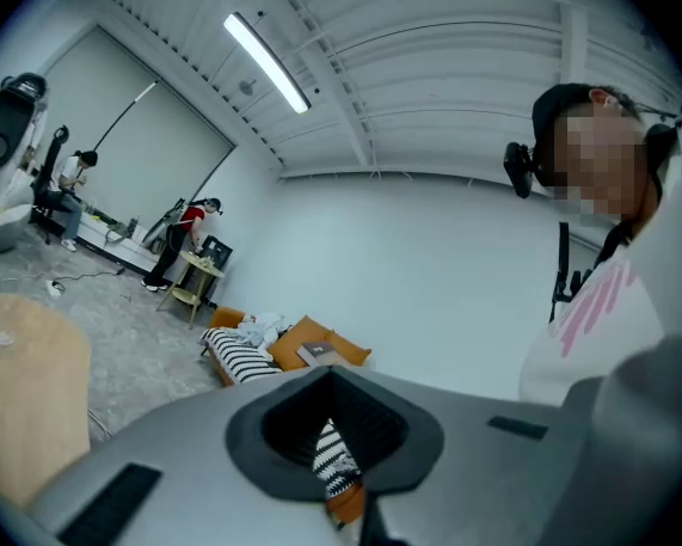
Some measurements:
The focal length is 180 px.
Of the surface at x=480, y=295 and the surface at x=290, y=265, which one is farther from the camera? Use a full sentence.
Of the surface at x=290, y=265 and the surface at x=480, y=295, the one sitting further away is the surface at x=290, y=265.

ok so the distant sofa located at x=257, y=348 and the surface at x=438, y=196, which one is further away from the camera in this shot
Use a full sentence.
Between the distant sofa located at x=257, y=348 and the surface at x=438, y=196, the more distant from the lens is the surface at x=438, y=196.

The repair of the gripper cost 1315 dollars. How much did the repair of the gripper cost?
The repair of the gripper cost 1315 dollars.

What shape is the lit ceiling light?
Long and narrow

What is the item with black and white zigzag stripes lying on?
A sofa

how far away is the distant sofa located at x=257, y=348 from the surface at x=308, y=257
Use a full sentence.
Taking depth into account, the surface at x=308, y=257 and the distant sofa located at x=257, y=348 are 3.8 ft apart.

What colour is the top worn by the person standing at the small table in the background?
Red

